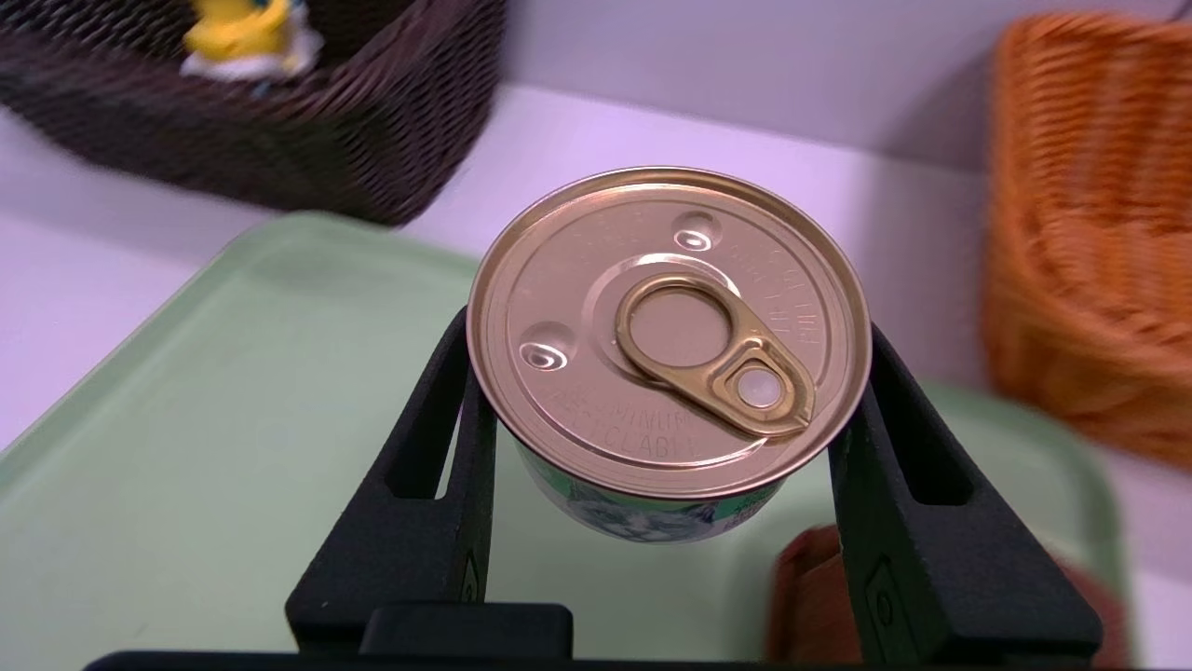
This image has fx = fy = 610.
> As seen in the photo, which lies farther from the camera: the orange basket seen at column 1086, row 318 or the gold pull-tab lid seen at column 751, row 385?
orange basket
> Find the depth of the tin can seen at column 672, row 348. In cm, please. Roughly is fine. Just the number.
10
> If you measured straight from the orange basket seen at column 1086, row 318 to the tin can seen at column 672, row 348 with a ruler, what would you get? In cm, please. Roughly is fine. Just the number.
13
